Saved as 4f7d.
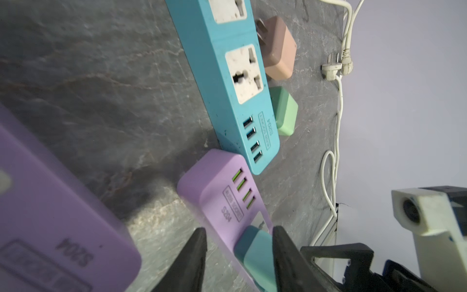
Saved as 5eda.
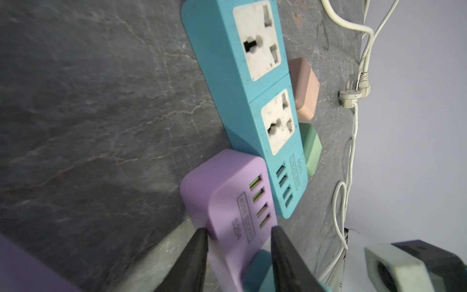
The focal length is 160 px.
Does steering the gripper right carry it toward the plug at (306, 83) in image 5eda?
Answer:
yes
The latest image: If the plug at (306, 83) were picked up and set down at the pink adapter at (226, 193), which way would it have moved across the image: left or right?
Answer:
left
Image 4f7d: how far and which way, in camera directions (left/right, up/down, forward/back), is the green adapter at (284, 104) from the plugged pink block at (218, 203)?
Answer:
right: 6.4 cm, up: 7.7 cm, forward: 6.1 cm
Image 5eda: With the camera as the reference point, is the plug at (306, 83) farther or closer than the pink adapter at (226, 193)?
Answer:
farther
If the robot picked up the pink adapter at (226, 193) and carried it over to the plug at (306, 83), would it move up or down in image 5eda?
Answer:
up
